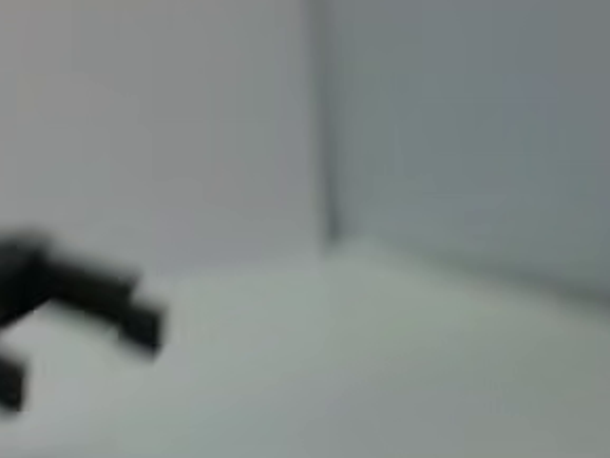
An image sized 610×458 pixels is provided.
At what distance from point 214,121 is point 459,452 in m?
0.43

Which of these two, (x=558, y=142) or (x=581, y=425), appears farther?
(x=558, y=142)

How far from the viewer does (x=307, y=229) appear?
1009 mm

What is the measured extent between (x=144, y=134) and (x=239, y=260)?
0.13 metres

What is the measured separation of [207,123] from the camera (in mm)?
948

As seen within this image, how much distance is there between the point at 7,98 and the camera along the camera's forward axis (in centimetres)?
86.5

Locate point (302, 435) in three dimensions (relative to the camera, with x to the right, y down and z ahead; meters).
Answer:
(-0.001, 0.102, 0.623)

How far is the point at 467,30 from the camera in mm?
835

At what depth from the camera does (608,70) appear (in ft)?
2.43

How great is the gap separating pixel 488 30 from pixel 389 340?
208 millimetres

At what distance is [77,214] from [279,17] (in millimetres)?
214

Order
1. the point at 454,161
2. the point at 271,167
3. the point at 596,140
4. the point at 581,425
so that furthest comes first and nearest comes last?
the point at 271,167, the point at 454,161, the point at 596,140, the point at 581,425

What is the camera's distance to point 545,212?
31.75 inches

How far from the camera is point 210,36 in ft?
3.08

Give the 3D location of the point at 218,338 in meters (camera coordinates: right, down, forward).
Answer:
(-0.055, 0.070, 0.809)

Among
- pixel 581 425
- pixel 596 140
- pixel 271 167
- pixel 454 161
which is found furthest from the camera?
pixel 271 167

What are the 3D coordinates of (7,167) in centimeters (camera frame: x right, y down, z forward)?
(-20.2, -4.1, 87.2)

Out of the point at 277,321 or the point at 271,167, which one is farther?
the point at 271,167

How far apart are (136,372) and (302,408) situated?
12.9 centimetres

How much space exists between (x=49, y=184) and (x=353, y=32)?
0.24 m

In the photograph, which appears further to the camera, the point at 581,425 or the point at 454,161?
the point at 454,161

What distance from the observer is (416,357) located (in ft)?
2.43

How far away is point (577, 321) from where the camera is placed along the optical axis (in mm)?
791
